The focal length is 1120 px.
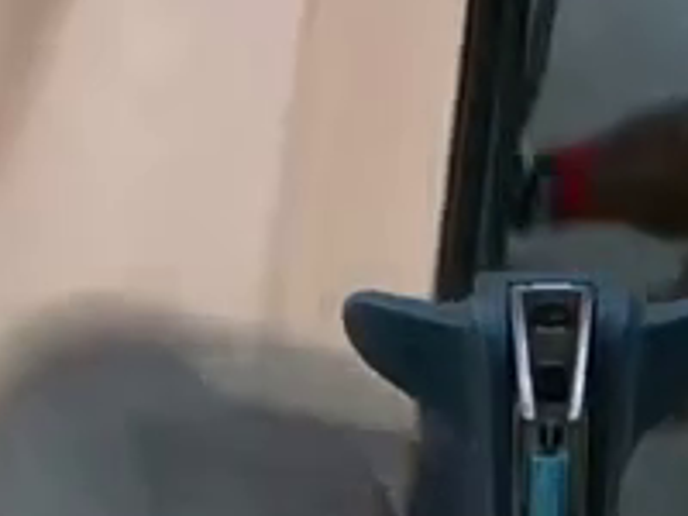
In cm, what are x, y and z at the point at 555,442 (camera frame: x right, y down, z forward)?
(1.9, 1.6, 9.6)

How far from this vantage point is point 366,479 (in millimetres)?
308

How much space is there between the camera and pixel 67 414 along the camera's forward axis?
272mm

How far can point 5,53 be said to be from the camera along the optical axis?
278 millimetres

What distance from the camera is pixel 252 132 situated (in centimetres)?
30.7

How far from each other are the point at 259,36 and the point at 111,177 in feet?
0.193

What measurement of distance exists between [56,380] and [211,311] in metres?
0.044

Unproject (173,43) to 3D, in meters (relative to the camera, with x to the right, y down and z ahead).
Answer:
(-0.043, -0.055, 0.300)

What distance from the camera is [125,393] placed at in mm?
280

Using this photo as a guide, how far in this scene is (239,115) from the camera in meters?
0.306

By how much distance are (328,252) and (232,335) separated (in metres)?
0.037

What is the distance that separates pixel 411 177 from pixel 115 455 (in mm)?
118

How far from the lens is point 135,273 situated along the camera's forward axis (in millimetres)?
286

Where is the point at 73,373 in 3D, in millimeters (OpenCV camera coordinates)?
(-65, 29, 274)

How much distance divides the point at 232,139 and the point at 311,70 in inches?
1.28

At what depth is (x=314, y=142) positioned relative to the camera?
0.316 metres

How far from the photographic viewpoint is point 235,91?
307 millimetres
